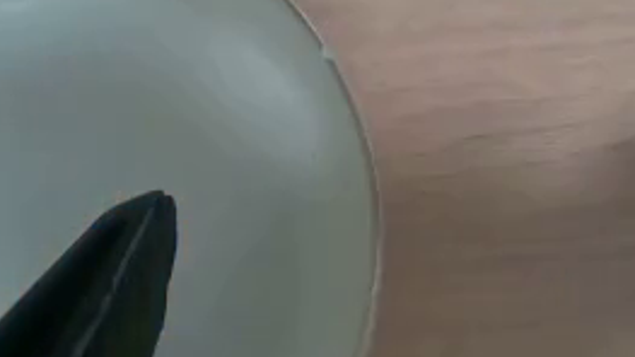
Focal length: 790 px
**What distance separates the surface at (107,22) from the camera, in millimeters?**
155 millimeters, roughly.

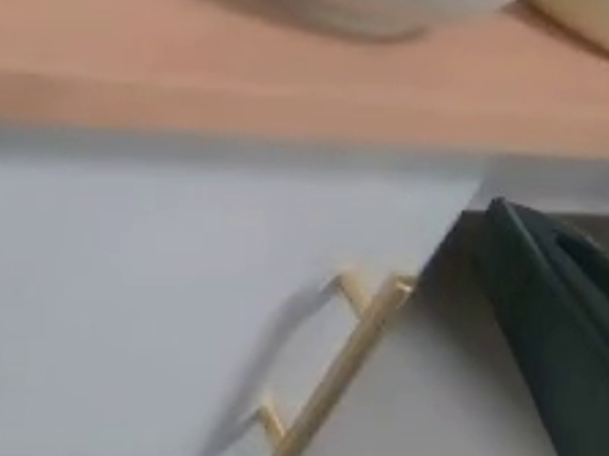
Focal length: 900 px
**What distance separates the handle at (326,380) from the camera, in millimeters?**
371 millimeters, roughly.

